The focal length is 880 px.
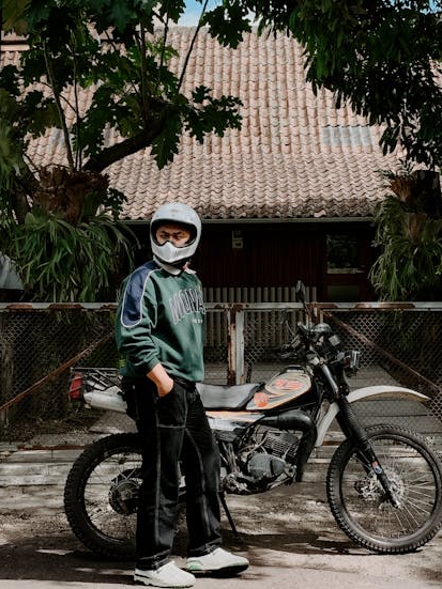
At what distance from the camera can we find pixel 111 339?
8187 millimetres

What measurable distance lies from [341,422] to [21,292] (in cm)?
467

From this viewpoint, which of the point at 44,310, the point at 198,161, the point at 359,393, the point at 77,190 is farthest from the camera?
the point at 198,161

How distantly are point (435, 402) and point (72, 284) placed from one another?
3.67m

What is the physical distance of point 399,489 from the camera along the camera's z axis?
17.0ft

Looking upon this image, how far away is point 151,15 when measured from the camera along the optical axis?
27.4ft

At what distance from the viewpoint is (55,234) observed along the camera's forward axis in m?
8.61

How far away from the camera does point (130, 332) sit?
4461 mm

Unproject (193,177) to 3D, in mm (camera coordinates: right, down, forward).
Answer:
(-552, -2317, 17568)

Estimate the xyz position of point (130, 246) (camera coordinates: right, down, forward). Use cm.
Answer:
(-105, -56, 1021)

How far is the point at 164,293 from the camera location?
4590 mm

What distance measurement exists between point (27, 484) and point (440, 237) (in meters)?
6.93

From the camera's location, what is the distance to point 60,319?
8.32m

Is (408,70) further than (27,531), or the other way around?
(408,70)

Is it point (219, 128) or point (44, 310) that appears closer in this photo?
point (44, 310)

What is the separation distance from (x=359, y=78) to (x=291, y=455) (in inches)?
227

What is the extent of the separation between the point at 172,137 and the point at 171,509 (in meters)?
6.25

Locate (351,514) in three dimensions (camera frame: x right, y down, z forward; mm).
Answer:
(815, 1377, 5486)

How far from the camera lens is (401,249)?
453 inches

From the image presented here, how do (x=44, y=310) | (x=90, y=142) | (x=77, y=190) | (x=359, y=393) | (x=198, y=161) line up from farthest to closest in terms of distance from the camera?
(x=198, y=161)
(x=90, y=142)
(x=77, y=190)
(x=44, y=310)
(x=359, y=393)

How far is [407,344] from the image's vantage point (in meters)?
8.45

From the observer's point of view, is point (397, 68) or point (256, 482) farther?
point (397, 68)

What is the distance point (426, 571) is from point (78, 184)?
18.7 ft
